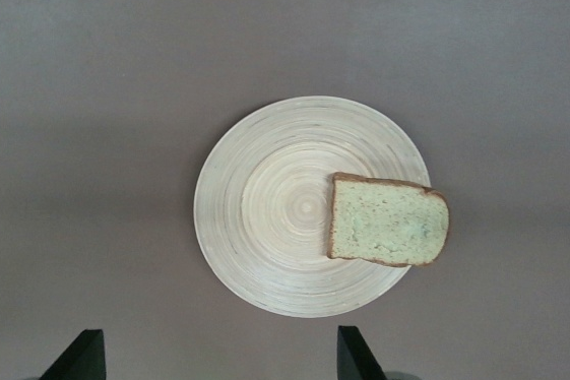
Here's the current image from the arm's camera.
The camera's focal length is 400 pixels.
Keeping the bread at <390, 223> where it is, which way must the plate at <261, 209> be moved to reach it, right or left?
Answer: right
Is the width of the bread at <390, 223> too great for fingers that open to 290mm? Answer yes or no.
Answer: no
